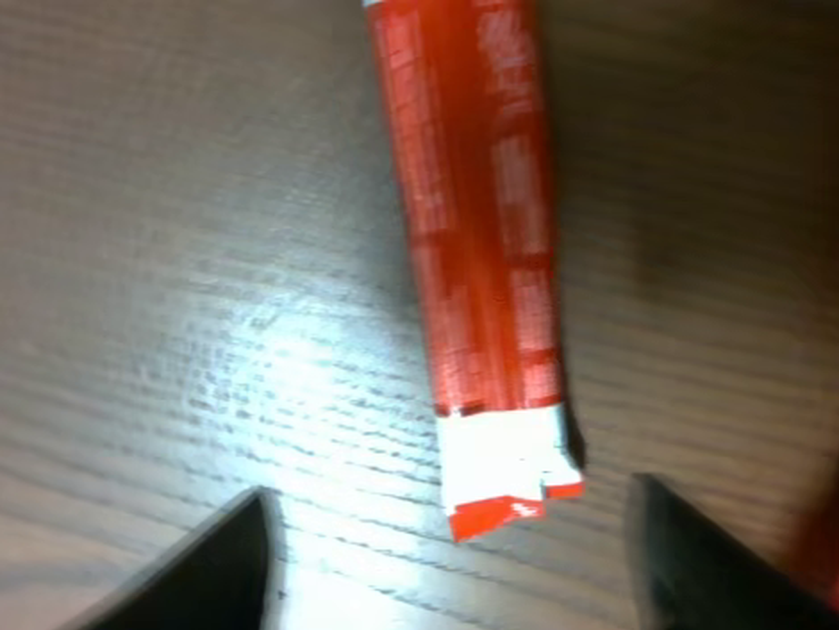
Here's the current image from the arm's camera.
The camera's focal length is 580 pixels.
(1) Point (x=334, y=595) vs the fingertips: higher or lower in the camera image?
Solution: lower
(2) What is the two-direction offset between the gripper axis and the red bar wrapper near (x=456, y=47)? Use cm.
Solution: 0.3 to the right / 7.2 up
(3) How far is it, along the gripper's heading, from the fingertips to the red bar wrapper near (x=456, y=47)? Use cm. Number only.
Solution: 4.7
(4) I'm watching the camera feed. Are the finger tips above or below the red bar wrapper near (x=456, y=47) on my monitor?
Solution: below
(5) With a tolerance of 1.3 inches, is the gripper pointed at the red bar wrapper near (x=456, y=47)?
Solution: no
